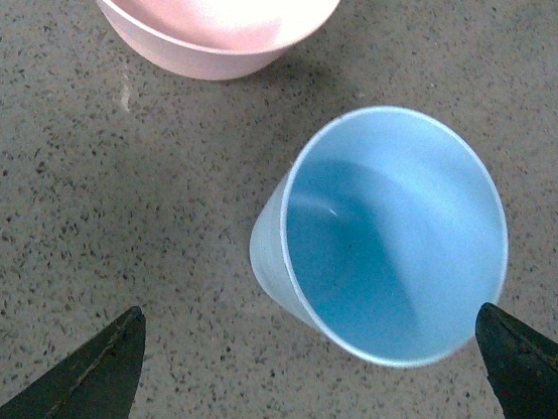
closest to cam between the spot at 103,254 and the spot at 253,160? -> spot at 103,254
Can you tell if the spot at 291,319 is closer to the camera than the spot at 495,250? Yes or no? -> no
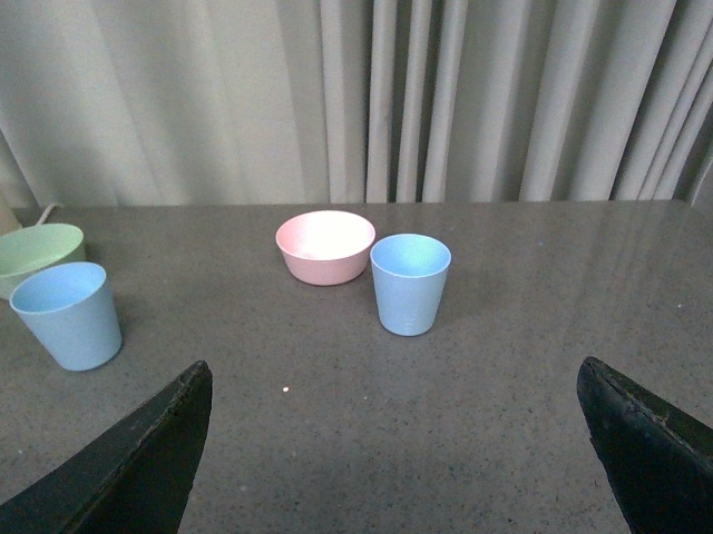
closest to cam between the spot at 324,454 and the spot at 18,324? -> spot at 324,454
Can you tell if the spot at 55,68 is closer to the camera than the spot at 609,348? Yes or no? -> no
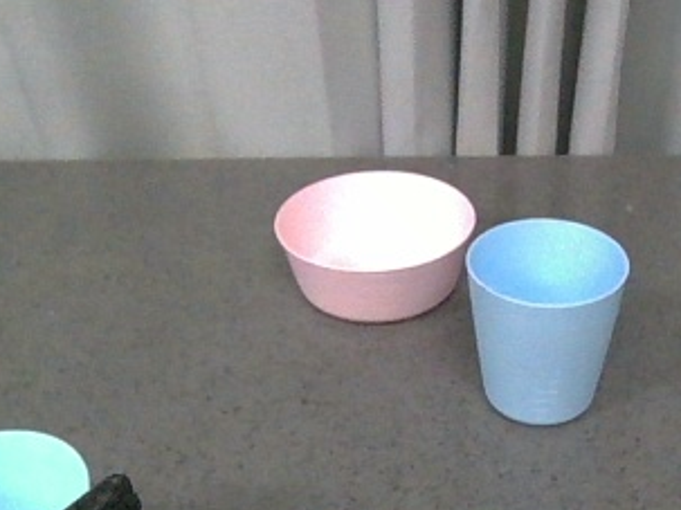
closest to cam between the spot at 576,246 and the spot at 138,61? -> spot at 576,246
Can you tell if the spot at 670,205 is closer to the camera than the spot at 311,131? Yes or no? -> yes
